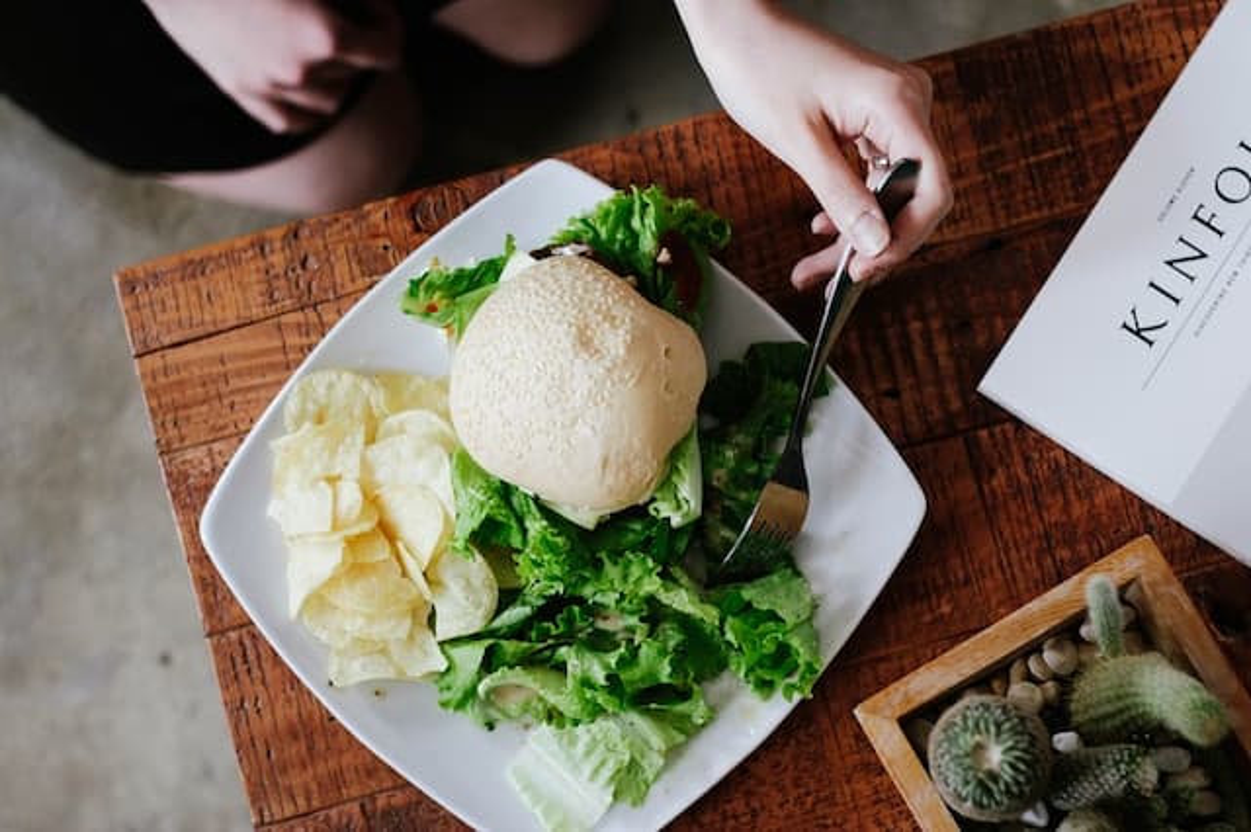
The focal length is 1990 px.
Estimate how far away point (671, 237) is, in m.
0.851
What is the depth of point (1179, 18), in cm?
89.2
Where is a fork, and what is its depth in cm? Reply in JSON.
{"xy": [790, 467], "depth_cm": 84.8}
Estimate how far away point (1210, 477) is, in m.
0.867
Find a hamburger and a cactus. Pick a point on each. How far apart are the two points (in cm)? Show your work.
Hamburger: pixel (575, 387), depth ≈ 80.1 cm
Cactus: pixel (1144, 702), depth ≈ 76.9 cm
Gap across the image ≈ 25.3 cm
Depth gap = 80.1 - 76.9 = 3.2 cm
Distance = √(gap across the image² + depth gap²) = √(25.3² + 3.2²) = 25.5 cm
